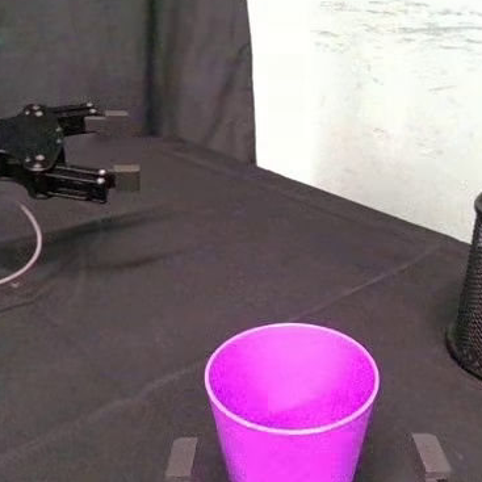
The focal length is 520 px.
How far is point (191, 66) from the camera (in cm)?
89.6
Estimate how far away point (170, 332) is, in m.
0.361
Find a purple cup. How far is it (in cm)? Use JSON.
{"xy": [293, 435], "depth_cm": 16.1}
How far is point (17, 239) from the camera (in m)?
0.502
